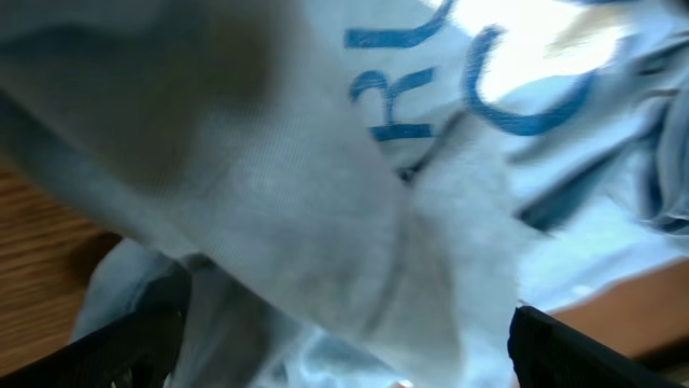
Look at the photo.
1. Work out how far the surface at x=312, y=269 is from the camera's viewpoint. [inches] Digits only.
3.9
2. Depth reading at the surface at x=643, y=243, in inches? Digits only.
8.4
3. How far off is the surface at x=317, y=223 from the surface at x=312, y=269, in inches? Digits only.
0.5
4. I'd like to know the distance between the surface at x=336, y=304 and the surface at x=373, y=72. [inches] Digits only.
2.9
5. Taking depth into account, what's the distance between the surface at x=273, y=288 and the surface at x=429, y=199, in inches? Digits only.
2.3
6. what depth is the surface at x=336, y=304 at
[inches] Digits only.
4.1
